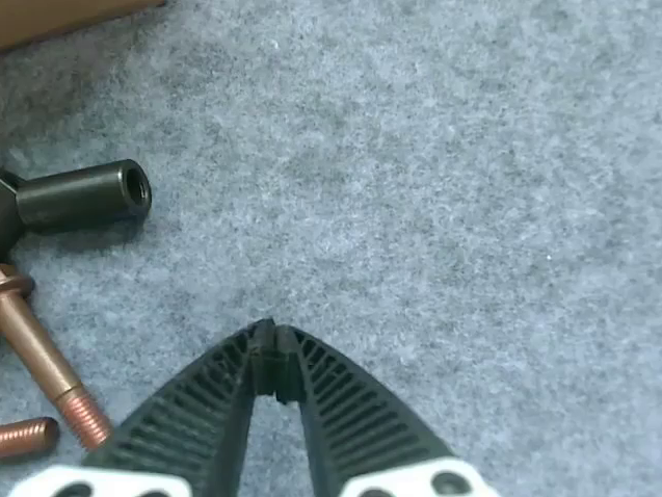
The image puts the surface at (577,433) at a depth of 12.9 cm.
The surface at (531,128) appears at a camera distance of 13.8 cm.
By my estimate, the surface at (159,466) is 7.8 cm from the camera.
The real-world distance between the surface at (221,204) and the surface at (609,301) is approximately 11.4 cm.
